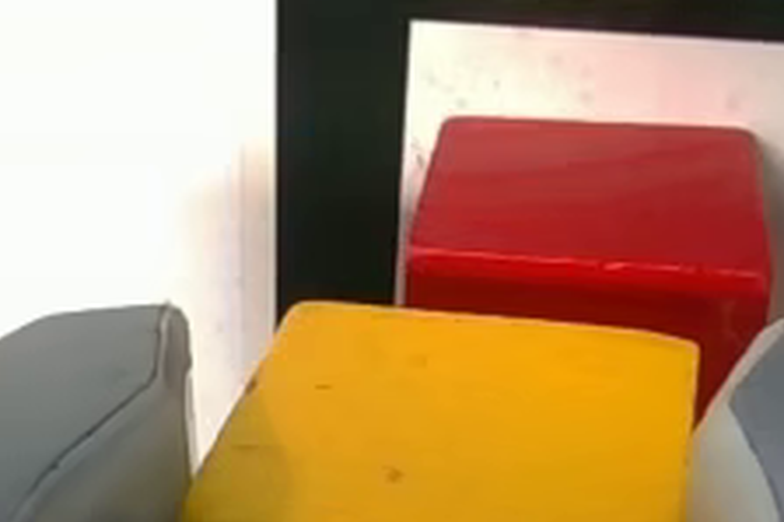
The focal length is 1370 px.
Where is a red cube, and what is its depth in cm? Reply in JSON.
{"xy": [617, 225], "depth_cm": 15.8}
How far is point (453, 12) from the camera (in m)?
0.176
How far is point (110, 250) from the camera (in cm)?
21.1
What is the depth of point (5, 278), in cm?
22.0
